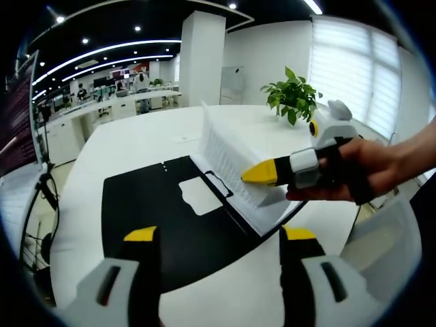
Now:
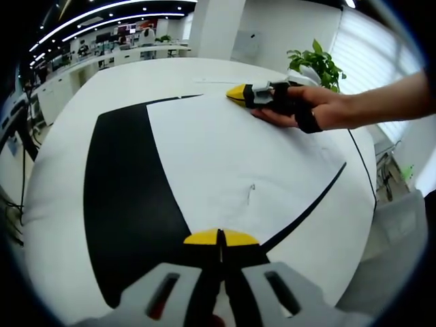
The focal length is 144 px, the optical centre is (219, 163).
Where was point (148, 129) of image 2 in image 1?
[141, 194]
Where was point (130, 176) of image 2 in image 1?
[131, 227]
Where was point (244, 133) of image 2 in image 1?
[207, 191]
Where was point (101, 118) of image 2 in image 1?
[107, 182]
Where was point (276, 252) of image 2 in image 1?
[222, 274]
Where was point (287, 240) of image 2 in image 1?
[232, 267]
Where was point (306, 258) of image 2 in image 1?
[249, 280]
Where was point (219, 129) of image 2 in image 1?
[188, 191]
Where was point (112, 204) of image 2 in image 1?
[121, 243]
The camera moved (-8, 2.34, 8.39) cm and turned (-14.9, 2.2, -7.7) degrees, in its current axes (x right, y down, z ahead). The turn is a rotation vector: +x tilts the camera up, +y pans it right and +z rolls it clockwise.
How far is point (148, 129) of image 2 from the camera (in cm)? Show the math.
Match in image 1: (141, 194)
Lens distortion: too large to triangulate
Depth by eye ≈ 20.0 cm
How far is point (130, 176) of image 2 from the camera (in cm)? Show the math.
Match in image 1: (131, 227)
Lens distortion: too large to triangulate
Depth by eye ≈ 14.3 cm
